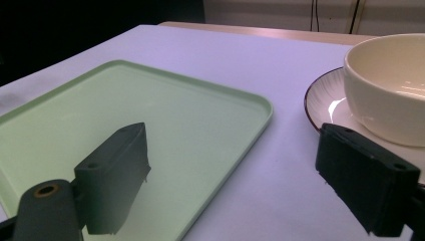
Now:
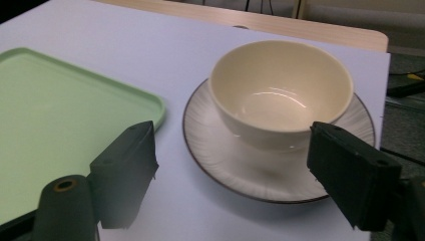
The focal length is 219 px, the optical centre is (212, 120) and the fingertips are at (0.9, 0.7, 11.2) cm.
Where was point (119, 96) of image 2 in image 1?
[218, 98]
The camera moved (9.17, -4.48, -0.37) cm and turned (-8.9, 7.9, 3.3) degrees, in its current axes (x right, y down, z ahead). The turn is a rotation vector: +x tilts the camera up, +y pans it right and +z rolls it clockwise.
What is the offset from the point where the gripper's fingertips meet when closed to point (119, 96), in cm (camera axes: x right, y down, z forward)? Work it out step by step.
In image 1: (218, 98)
Lens distortion: small
Corrected for the turn = (218, 98) rotated by (8.9, -7.9, -3.3) degrees = (185, 63)
Parallax in x = 185 - 119 = 66 px
Pixels from centre = 185 - 212 = -27 px
Depth = (focal length * move right - pixels from centre * move ahead) / parallax = (219 * 9.17 - (-27) * (-0.37)) / 66 = (2008.23 - 9.99) / 66 = 1998.24 / 66 = 30.3 cm
Right of the camera = (x - centre x) * depth / focal length = (119 - 212) * 30.3 / 219 = -12.9 cm
Down from the camera = (y - centre y) * depth / focal length = (96 - 120) * 30.3 / 219 = -3.3 cm
Offset = (right, down, depth) - fingertips = (-12.9, -3.3, 30.3) - (0.9, 0.7, 11.2) = (-13.8, -4.0, 19.1) cm
If I closed now, would that point be between the fingertips? no
